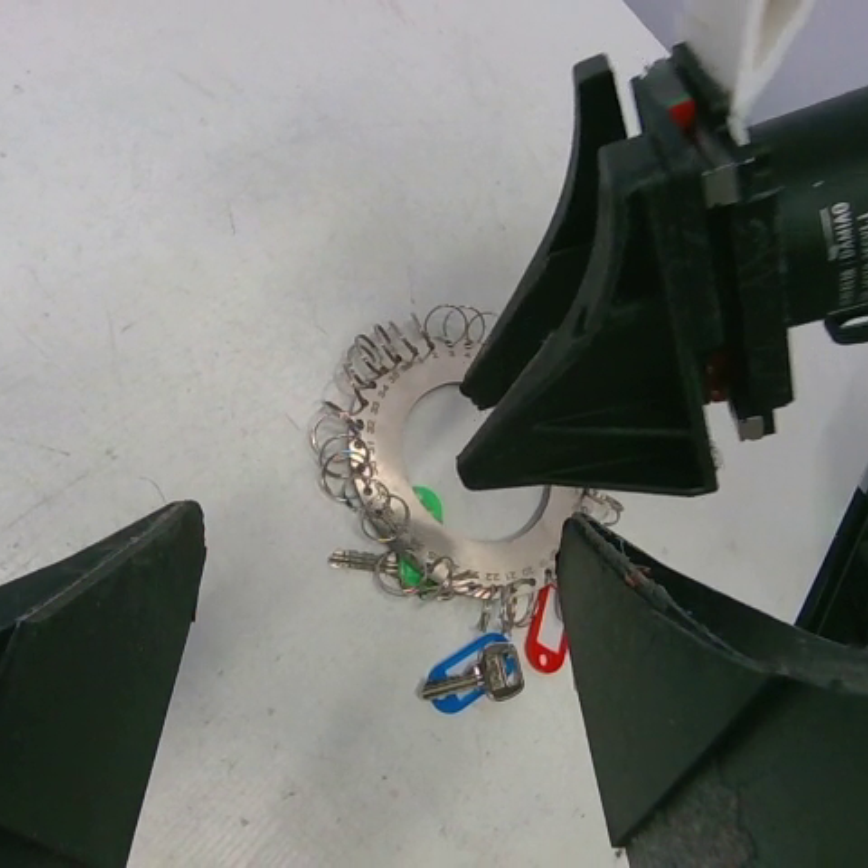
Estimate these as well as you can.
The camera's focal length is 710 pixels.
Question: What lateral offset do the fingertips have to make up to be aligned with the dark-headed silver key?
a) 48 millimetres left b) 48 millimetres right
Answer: b

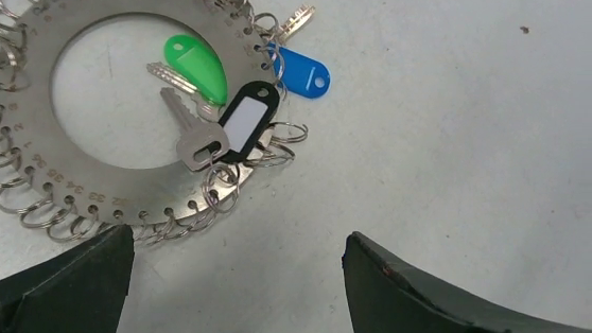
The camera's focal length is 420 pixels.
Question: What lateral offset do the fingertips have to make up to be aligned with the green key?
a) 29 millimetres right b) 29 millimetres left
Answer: b

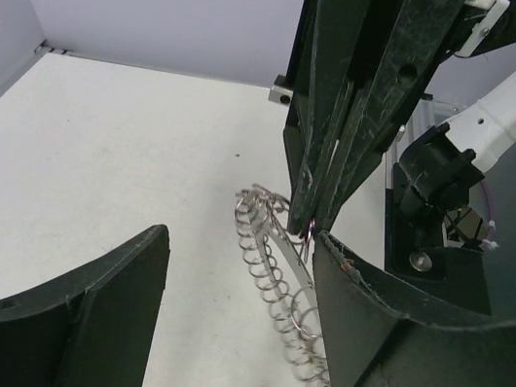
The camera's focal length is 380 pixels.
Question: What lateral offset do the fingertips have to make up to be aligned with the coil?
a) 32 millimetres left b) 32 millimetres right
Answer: b

